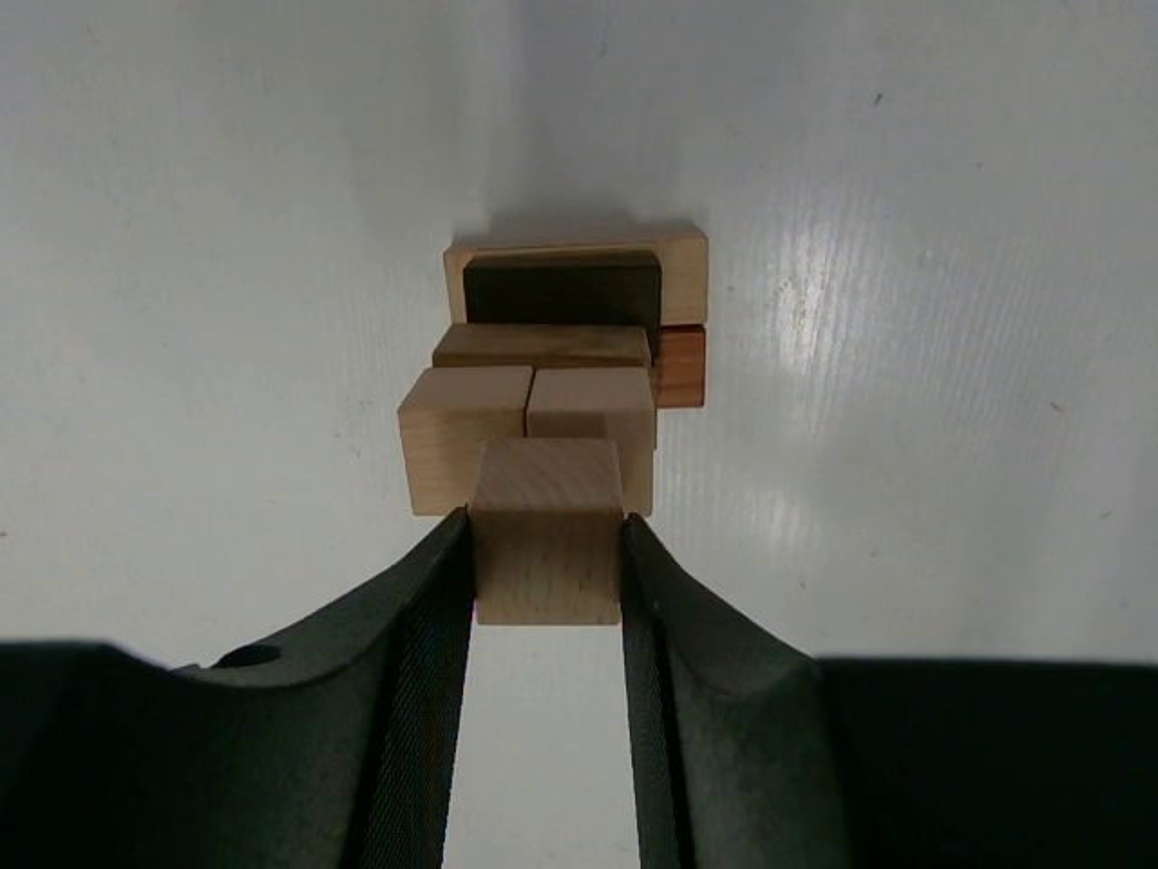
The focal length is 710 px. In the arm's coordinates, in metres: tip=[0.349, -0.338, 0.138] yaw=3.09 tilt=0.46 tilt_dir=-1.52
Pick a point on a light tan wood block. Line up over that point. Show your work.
Light tan wood block: at (547, 516)
Where the gripper would land: (548, 523)
Error right in the image ≈ 0.002 m
Error up in the image ≈ 0.009 m
Image right, in the arm's axes = (cos(yaw), sin(yaw)) = (cos(3.09), sin(3.09)) = (-0.999, 0.052)
Image up, in the arm's axes = (-sin(yaw), cos(yaw)) = (-0.052, -0.999)
Move = error right × image right + error up × image up = 0.002 × (-0.999, 0.052) + 0.009 × (-0.052, -0.999) = (-0.002, -0.009) m
Goal = tip + move = (0.349, -0.338) + (-0.002, -0.009) = (0.347, -0.347) m
Distance to move = √((-0.002)² + (-0.009)²) = 0.009 m
Lined up already (within 0.02 m)? 0.009 < 0.02, so yes
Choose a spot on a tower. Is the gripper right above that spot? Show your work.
Tower: at (565, 344)
Where the gripper would land: (548, 523)
Error right in the image ≈ 0.000 m
Error up in the image ≈ 0.020 m
Image right, in the arm's axes = (cos(yaw), sin(yaw)) = (cos(3.09), sin(3.09)) = (-0.999, 0.052)
Image up, in the arm's axes = (-sin(yaw), cos(yaw)) = (-0.052, -0.999)
Move = error right × image right + error up × image up = 0.000 × (-0.999, 0.052) + 0.020 × (-0.052, -0.999) = (-0.001, -0.020) m
Goal = tip + move = (0.349, -0.338) + (-0.001, -0.020) = (0.348, -0.358) m
Distance to move = √((-0.001)² + (-0.020)²) = 0.02002 m
Lined up (within 0.02 m)? 0.02002 ≥ 0.02, so no
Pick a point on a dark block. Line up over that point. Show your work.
Dark block: at (561, 290)
Where the gripper would land: (548, 523)
Error right in the image ≈ -0.004 m
Error up in the image ≈ 0.031 m
Image right, in the arm's axes = (cos(yaw), sin(yaw)) = (cos(3.09), sin(3.09)) = (-0.999, 0.052)
Image up, in the arm's axes = (-sin(yaw), cos(yaw)) = (-0.052, -0.999)
Move = error right × image right + error up × image up = -0.004 × (-0.999, 0.052) + 0.031 × (-0.052, -0.999) = (0.002, -0.031) m
Goal = tip + move = (0.349, -0.338) + (0.002, -0.031) = (0.351, -0.369) m
Distance to move = √(0.002² + (-0.031)²) = 0.031 m
Lined up already (within 0.02 m)? 0.031 ≥ 0.02, so no
